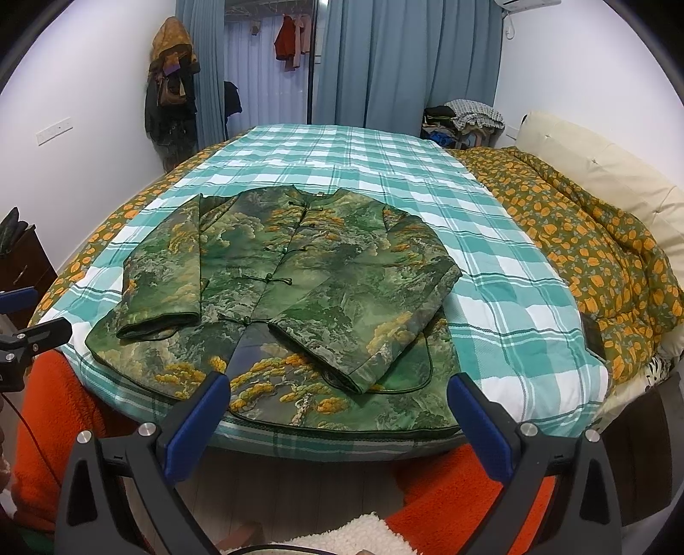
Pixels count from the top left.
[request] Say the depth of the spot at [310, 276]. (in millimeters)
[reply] Approximately 419 mm.
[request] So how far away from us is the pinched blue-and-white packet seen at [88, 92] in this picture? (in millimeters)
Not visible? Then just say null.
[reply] null
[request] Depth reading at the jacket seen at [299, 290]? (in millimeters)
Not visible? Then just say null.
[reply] Approximately 386 mm.
